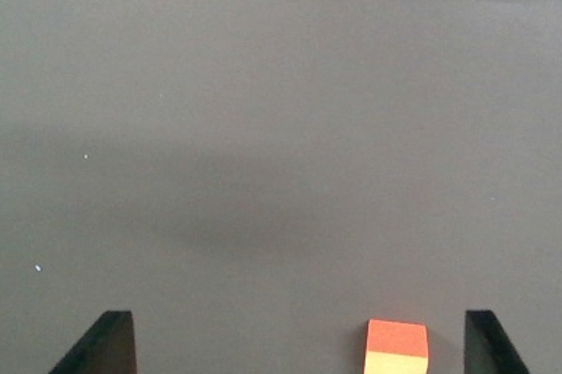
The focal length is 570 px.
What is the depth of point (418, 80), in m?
0.547
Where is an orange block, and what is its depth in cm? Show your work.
Pixel: (398, 347)
Edge pixels: (366, 363), (425, 369)
Apparent size = √((425 - 366)² + (369 - 363)²) = 59 px
Actual size ≈ 5.8 cm
Depth = focal length × actual size / apparent size = 570 × 5.8 / 59 = 56.0 cm
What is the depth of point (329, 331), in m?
0.609
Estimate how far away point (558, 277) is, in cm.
56.6
